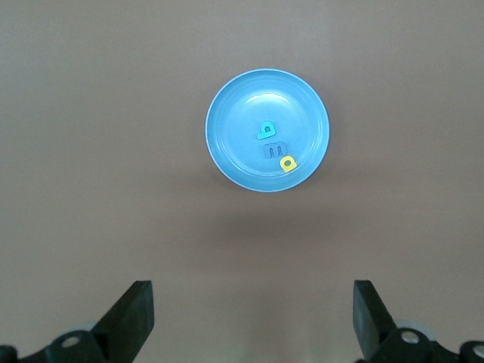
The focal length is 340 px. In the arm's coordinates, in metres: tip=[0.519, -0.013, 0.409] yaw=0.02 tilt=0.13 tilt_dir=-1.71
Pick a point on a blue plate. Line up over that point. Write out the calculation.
Blue plate: at (268, 125)
Going straight down, the gripper lands at: (274, 143)
Error right in the image ≈ -0.009 m
Error up in the image ≈ 0.030 m
Image right, in the arm's axes = (cos(yaw), sin(yaw)) = (cos(0.02), sin(0.02)) = (1.000, 0.020)
Image up, in the arm's axes = (-sin(yaw), cos(yaw)) = (-0.020, 1.000)
Move = error right · image right + error up · image up = -0.009 · (1.000, 0.020) + 0.030 · (-0.020, 1.000) = (-0.010, 0.030) m
New position = tip + move = (0.519, -0.013) + (-0.010, 0.030) = (0.509, 0.017) m
Length of the move = √((-0.010)² + 0.030²) = 0.032 m
Already lined up (within 0.02 m)? 0.032 ≥ 0.02, so no
